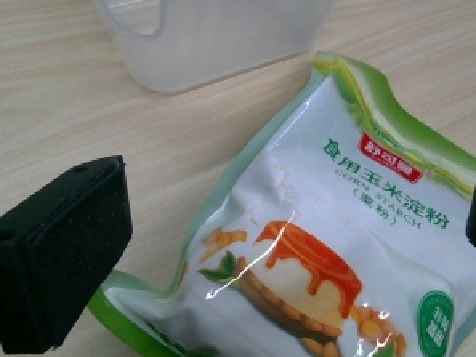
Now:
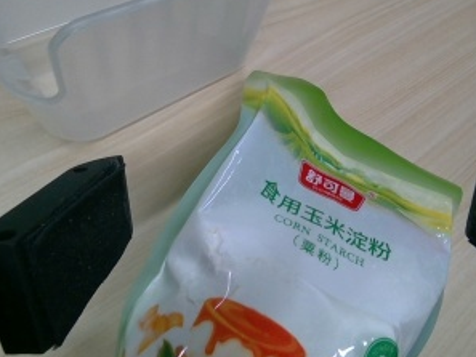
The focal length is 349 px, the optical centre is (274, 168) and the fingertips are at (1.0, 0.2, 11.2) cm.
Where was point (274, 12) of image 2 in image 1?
[342, 7]
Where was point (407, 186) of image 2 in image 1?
[465, 172]
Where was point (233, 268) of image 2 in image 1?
[296, 199]
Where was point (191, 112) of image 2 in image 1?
[259, 83]
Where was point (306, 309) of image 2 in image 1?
[364, 250]
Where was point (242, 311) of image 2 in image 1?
[304, 236]
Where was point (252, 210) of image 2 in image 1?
[315, 160]
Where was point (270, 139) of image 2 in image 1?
[335, 103]
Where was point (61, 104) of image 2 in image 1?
[156, 44]
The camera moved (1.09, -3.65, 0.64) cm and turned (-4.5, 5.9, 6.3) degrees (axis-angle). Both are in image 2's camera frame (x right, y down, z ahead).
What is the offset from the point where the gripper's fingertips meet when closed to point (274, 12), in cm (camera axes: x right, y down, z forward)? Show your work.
Match in image 1: (342, 7)
Lens distortion: small
Corrected for the turn = (342, 7) rotated by (4.5, -5.9, -6.3) degrees = (287, -30)
Parallax in y = -30 - 12 = -42 px
Pixels from centre = -30 - 168 = -198 px
Depth = (focal length · move down - pixels from centre · move ahead) / parallax = (349 · (-3.65) - (-198) · 0.64) / (-42) = (-1273.85 - (-126.72)) / (-42) = -1147.13 / (-42) = 27.3 cm
Right of the camera = (x - centre x) · depth / focal length = (274 - 274) · 27.3 / 349 = 0.0 cm
Down from the camera = (y - centre y) · depth / focal length = (12 - 168) · 27.3 / 349 = -12.2 cm
From the fingertips = (right, down, depth) - fingertips = (0.0, -12.2, 27.3) - (1.0, 0.2, 11.2) = (-1.0, -12.4, 16.1) cm
Would the fingertips close on that exact spot? no
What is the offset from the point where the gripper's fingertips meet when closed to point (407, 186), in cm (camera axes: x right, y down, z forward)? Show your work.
Match in image 1: (465, 172)
Lens distortion: small
Corrected for the turn = (465, 172) rotated by (4.5, -5.9, -6.3) degrees = (419, 127)
Parallax in y = 127 - 186 = -59 px
Pixels from centre = 127 - 168 = -41 px
Depth = (focal length · move down - pixels from centre · move ahead) / parallax = (349 · (-3.65) - (-41) · 0.64) / (-59) = (-1273.85 - (-26.24)) / (-59) = -1247.61 / (-59) = 21.1 cm
Right of the camera = (x - centre x) · depth / focal length = (407 - 274) · 21.1 / 349 = 8.0 cm
Down from the camera = (y - centre y) · depth / focal length = (186 - 168) · 21.1 / 349 = 1.1 cm
From the fingertips = (right, down, depth) - fingertips = (8.0, 1.1, 21.1) - (1.0, 0.2, 11.2) = (7.0, 0.9, 9.9) cm
Would the fingertips close on that exact spot? no
